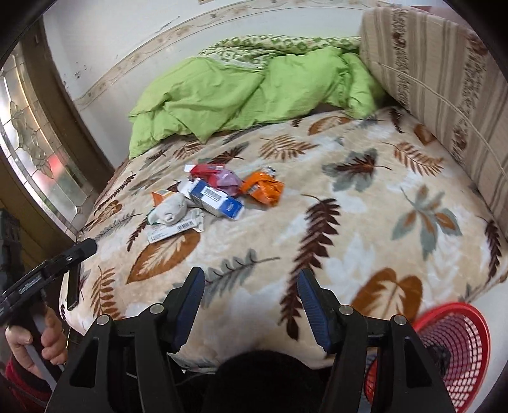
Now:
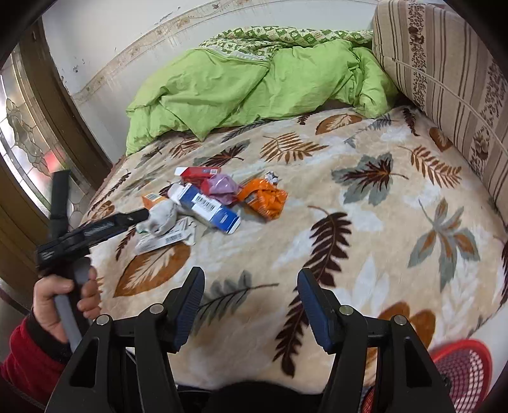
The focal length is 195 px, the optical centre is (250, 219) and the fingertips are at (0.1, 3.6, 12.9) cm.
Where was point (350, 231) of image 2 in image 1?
[339, 213]
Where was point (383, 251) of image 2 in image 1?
[368, 227]
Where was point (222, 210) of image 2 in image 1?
[228, 200]
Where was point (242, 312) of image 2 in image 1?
[249, 283]
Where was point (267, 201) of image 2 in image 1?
[267, 190]
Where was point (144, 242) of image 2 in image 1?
[156, 232]
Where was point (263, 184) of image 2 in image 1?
[263, 176]
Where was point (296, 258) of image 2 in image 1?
[293, 236]
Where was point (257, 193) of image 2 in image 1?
[258, 184]
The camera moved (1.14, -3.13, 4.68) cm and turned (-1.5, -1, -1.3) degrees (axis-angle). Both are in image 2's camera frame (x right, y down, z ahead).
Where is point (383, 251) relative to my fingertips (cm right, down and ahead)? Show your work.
Same point in image 1: (368, 227)
Lens distortion: too large to triangulate
Depth ≈ 21.0 cm
Right of the camera ≈ 17.3 cm
Down from the camera ≈ 4.2 cm
From the fingertips = (right, down, depth) − fingertips = (17.3, 4.2, 21.0) − (0.1, 3.6, 12.9) = (17.2, 0.6, 8.1) cm
Between the fingers? no
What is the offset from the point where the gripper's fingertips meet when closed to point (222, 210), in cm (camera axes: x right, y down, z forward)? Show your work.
Same point in image 1: (228, 200)
Lens distortion: small
With the camera's turn undone = (228, 200) rotated by (1.5, 1, 1.3) degrees = (232, 194)
Disparity in y = 194 − 210 = -16 px
Pixels from centre = 194 − 219 = -25 px
Depth = (focal length × move down − pixels from centre × move ahead) ÷ disparity = (195 × (-3.13) − (-25) × 4.68) ÷ (-16) = (-610.35 − (-117)) ÷ (-16) = -493.35 ÷ (-16) = 30.8 cm
Right of the camera = (x − centre x) × depth ÷ focal length = (222 − 250) × 30.8 ÷ 195 = -4.4 cm
Down from the camera = (y − centre y) × depth ÷ focal length = (210 − 219) × 30.8 ÷ 195 = -1.4 cm
From the fingertips = (right, down, depth) − fingertips = (-4.4, -1.4, 30.8) − (0.1, 3.6, 12.9) = (-4.5, -5.0, 17.9) cm
Between the fingers? no
